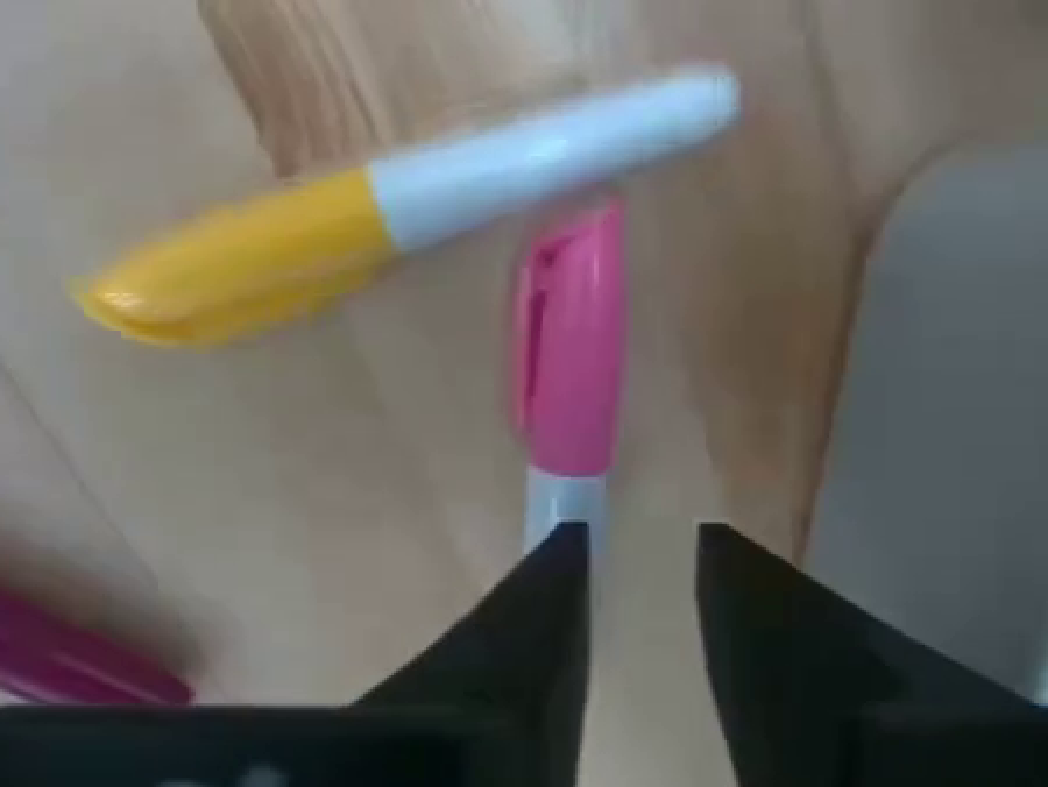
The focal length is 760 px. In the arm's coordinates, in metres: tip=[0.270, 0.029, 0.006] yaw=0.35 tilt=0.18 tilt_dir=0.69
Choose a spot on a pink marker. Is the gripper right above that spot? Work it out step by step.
Pink marker: at (569, 345)
Going straight down, the gripper lands at: (615, 499)
Offset right in the image: about -0.009 m
Offset up in the image: about 0.028 m
Image right, in the arm's axes = (cos(yaw), sin(yaw)) = (cos(0.35), sin(0.35)) = (0.939, 0.343)
Image up, in the arm's axes = (-sin(yaw), cos(yaw)) = (-0.343, 0.939)
Move = offset right * image right + offset up * image up = -0.009 * (0.939, 0.343) + 0.028 * (-0.343, 0.939) = (-0.018, 0.023) m
New position = tip + move = (0.270, 0.029) + (-0.018, 0.023) = (0.252, 0.052) m
Length of the move = sqrt((-0.018)^2 + 0.023^2) = 0.029 m
Lined up (within 0.02 m)? 0.029 >= 0.02, so no
